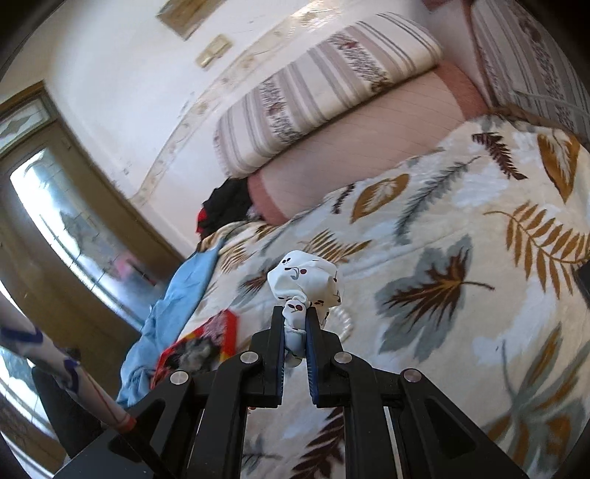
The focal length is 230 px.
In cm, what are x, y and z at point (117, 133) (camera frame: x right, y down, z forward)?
(-107.6, -74.8, 94.4)

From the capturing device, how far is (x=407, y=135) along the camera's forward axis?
0.453 m

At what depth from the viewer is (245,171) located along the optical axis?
2.161ft

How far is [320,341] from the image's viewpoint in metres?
0.086

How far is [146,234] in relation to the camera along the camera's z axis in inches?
48.37

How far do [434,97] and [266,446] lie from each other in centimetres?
74.2

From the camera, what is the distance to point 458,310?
18.0 cm

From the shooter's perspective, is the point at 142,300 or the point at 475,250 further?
the point at 142,300

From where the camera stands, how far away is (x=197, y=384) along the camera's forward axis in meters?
0.064

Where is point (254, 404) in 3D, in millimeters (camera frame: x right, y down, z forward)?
(-12, 50, 63)

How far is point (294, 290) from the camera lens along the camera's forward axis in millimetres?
121

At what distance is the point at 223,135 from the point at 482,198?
2.404 ft

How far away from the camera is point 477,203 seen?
0.232m

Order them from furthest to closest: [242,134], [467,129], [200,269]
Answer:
1. [200,269]
2. [242,134]
3. [467,129]

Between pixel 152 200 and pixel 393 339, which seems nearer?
pixel 393 339

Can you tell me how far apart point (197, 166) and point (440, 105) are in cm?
105.1

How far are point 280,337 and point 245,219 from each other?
2.530ft
